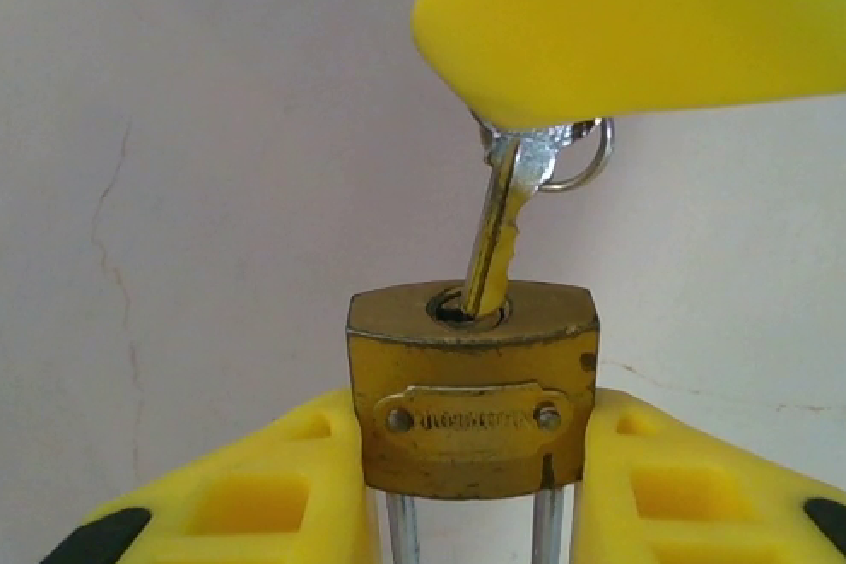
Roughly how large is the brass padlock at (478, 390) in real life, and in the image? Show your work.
True size ≈ 2.9 cm
Edges: (352, 390), (593, 390)
Size in the image = 593 − 352 = 241 px
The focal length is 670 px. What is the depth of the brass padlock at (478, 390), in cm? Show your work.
Distance from the camera = focal length × true size ÷ size in the image = 670 × 2.9 ÷ 241 = 8.1 cm
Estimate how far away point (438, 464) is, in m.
0.082
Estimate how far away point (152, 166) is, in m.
0.347
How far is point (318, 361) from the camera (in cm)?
26.6
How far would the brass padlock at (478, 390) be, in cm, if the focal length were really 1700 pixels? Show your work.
Distance from the camera = focal length × true size ÷ size in the image = 1700 × 2.9 ÷ 241 = 20.5 cm
